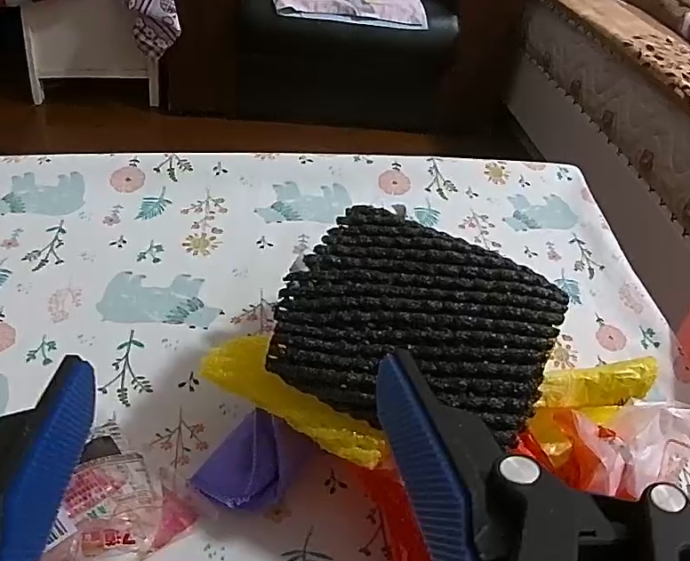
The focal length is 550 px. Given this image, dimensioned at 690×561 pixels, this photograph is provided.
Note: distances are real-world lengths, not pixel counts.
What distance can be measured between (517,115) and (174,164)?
3.996 feet

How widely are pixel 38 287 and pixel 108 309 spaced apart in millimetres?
46

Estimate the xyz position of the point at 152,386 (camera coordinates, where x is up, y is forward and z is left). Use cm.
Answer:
(-5.1, 24.3, 8.8)

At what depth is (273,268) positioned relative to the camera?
31.1 cm

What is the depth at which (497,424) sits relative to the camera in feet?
0.554

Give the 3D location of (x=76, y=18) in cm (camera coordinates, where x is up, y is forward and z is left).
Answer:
(66.5, 115.0, 66.2)

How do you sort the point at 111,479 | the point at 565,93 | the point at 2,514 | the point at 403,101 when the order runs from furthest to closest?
the point at 403,101, the point at 565,93, the point at 111,479, the point at 2,514

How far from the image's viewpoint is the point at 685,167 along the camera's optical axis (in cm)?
77.4

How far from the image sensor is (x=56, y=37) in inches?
46.63

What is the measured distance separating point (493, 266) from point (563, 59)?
1.140 meters

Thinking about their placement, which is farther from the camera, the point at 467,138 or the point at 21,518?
the point at 467,138

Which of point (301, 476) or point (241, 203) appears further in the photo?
point (241, 203)

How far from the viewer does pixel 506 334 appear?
0.601ft

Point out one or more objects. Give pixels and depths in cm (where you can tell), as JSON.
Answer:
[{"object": "black foam net", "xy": [413, 316]}, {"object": "black armchair", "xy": [338, 57], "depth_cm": 120.9}, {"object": "yellow bag", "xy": [306, 409], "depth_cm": 18.4}, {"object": "floral table", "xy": [21, 258], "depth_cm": 27.9}, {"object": "purple scrap", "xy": [239, 471], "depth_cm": 20.6}]

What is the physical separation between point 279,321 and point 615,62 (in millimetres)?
1032

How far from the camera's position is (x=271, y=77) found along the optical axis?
126.4cm

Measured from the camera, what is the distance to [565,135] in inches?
45.24

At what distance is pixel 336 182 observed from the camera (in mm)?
371
